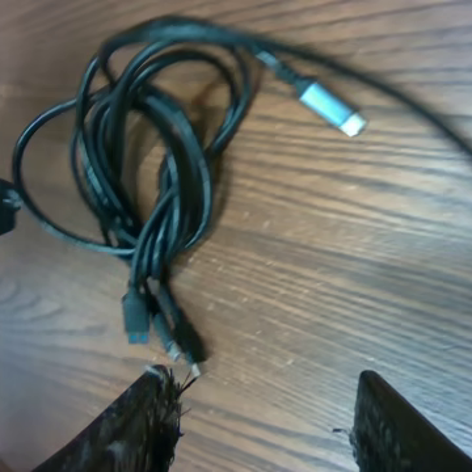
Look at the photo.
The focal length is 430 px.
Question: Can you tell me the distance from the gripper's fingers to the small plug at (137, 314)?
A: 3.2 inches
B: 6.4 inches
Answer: B

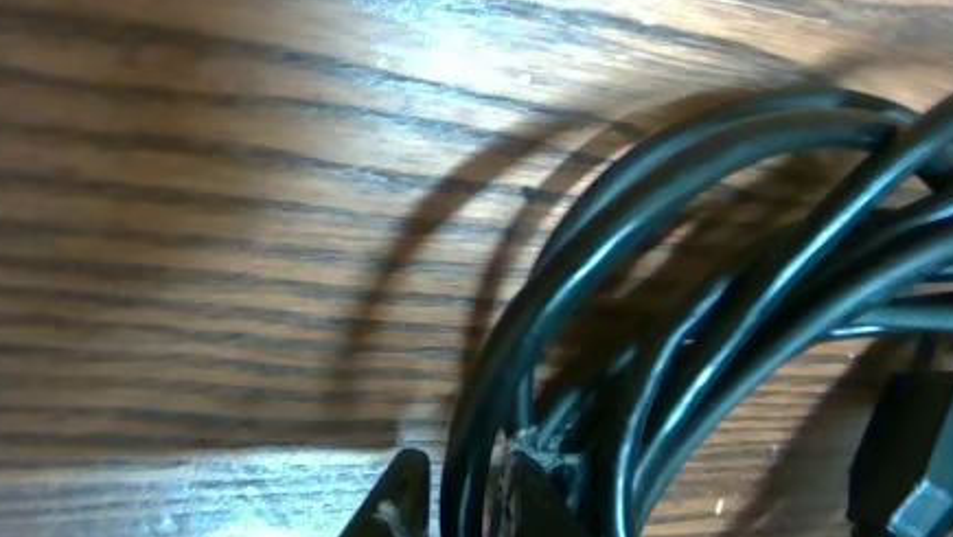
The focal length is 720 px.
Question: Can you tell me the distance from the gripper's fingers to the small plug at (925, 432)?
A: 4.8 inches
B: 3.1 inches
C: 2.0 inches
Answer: B

